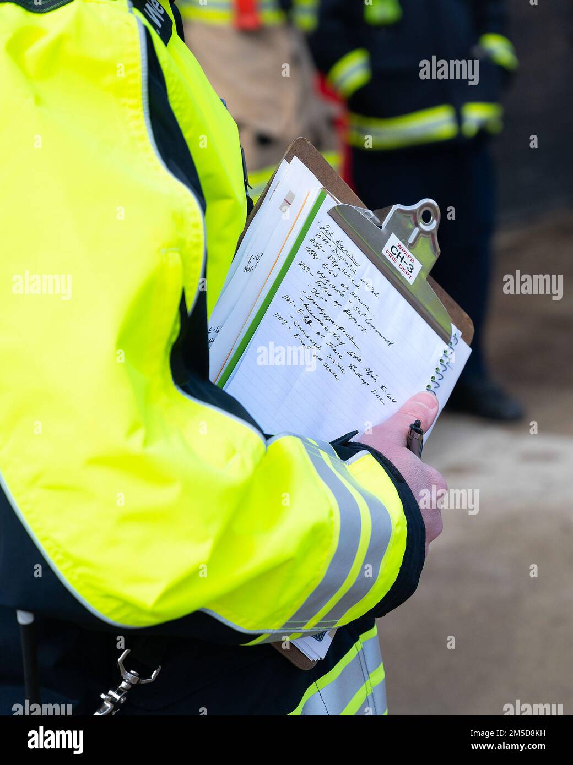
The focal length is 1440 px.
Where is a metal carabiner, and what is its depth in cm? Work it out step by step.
Location: (122, 688)
Edge pixels: (98, 716), (159, 665)
Size in the image = sqrt((159 - 98)**2 + (716 - 665)**2) = 80 px
Physical size ~ 5.3 cm
Distance = focal length * physical size / size in the image = 1440 * 5.3 / 80 = 95.4 cm
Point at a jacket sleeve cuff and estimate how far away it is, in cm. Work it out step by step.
Location: (411, 525)
Edge pixels: (356, 431), (411, 594)
Size in the image = sqrt((411 - 356)**2 + (594 - 431)**2) = 172 px
Physical size ~ 12.1 cm
Distance = focal length * physical size / size in the image = 1440 * 12.1 / 172 = 101.3 cm
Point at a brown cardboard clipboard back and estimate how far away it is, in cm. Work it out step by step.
Location: (346, 199)
Edge pixels: (312, 665), (323, 157)
Size in the image = sqrt((323 - 312)**2 + (665 - 157)**2) = 508 px
Physical size ~ 38.5 cm
Distance = focal length * physical size / size in the image = 1440 * 38.5 / 508 = 109.1 cm
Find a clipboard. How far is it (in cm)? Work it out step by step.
Location: (372, 245)
Edge pixels: (314, 665), (383, 210)
Size in the image = sqrt((383 - 314)**2 + (665 - 210)**2) = 460 px
Physical size ~ 35.1 cm
Distance = focal length * physical size / size in the image = 1440 * 35.1 / 460 = 109.9 cm
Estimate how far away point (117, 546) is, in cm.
86.0
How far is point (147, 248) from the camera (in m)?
0.86
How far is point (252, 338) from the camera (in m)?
1.06
